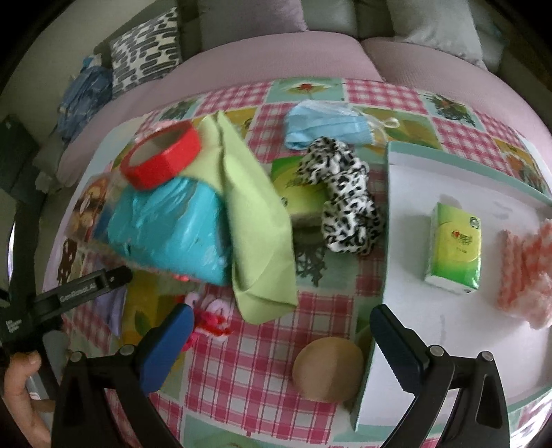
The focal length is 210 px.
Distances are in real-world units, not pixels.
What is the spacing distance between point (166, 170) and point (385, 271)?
14.0cm

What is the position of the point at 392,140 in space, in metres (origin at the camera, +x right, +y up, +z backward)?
(0.128, 0.118, -0.197)

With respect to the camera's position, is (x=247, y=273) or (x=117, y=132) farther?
(x=117, y=132)

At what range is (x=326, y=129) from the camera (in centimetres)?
18.5

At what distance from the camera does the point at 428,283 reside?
0.13 m

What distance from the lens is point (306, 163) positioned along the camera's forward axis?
15.1 centimetres

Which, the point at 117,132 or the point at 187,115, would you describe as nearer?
the point at 187,115

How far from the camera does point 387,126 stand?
0.618 feet

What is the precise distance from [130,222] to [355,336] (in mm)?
169

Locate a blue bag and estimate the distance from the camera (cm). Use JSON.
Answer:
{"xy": [172, 231], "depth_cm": 9.5}

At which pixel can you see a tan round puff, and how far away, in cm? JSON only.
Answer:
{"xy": [328, 369], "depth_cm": 11.8}

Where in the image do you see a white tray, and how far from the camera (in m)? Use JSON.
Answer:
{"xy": [431, 293], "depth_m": 0.130}

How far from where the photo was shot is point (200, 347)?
153mm

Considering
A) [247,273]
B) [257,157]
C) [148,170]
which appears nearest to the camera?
[148,170]

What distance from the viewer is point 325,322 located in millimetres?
145

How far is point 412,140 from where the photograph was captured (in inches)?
7.55

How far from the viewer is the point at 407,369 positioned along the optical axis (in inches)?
2.42

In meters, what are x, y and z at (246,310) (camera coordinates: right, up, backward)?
(-0.025, -0.051, -0.153)

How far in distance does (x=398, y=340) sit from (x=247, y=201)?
102mm

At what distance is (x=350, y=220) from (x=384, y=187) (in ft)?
0.25

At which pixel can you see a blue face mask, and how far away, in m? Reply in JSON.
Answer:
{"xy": [324, 125], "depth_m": 0.185}

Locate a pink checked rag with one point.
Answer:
[524, 275]

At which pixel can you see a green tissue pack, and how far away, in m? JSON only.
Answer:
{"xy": [455, 248], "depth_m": 0.116}
